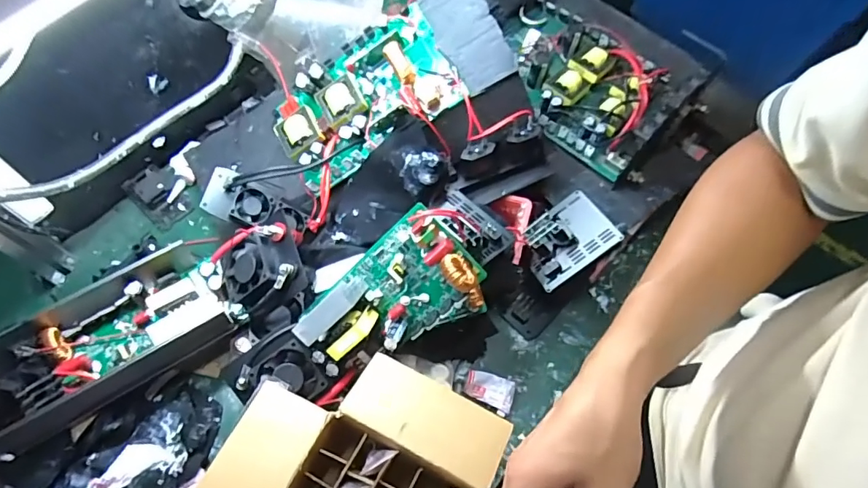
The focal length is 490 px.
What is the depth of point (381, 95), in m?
0.525
